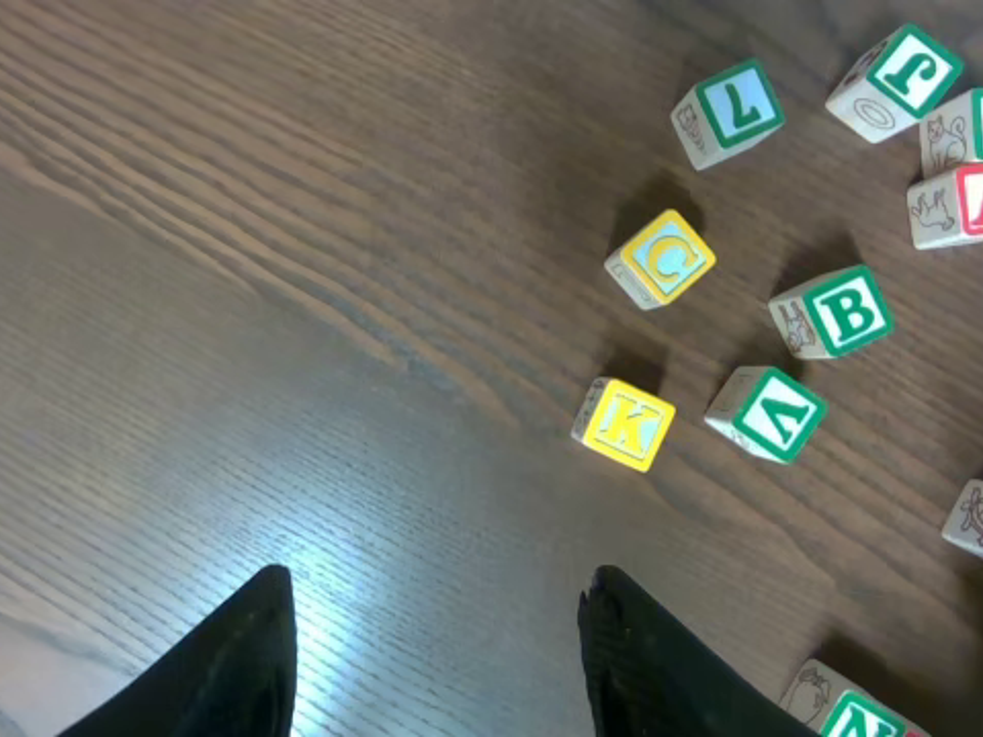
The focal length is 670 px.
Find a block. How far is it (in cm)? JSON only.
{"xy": [658, 265], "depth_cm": 27.4}
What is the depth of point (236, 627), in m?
0.074
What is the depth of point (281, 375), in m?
0.309
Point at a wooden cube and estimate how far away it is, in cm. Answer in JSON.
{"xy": [893, 84], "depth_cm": 27.1}
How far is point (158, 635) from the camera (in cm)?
31.1
